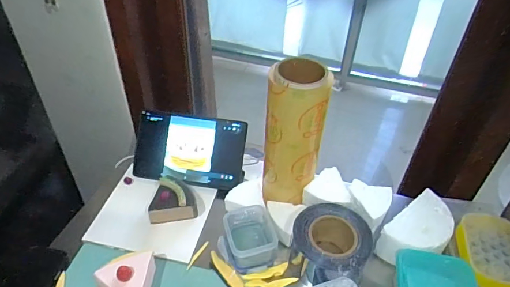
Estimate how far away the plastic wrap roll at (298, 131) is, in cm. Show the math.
Edge pixels: (302, 57), (292, 204)
True span ~ 27.2 cm
Span in the image = sqrt((302 - 292)**2 + (204 - 57)**2) = 147 px
Focal length ~ 380 px
Depth = focal length * true span / span in the image = 380 * 27.2 / 147 = 70.3 cm
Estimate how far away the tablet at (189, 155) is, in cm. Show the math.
Edge pixels: (136, 145), (243, 157)
True span ~ 23.7 cm
Span in the image = sqrt((243 - 136)**2 + (157 - 145)**2) = 108 px
Depth = focal length * true span / span in the image = 380 * 23.7 / 108 = 83.4 cm
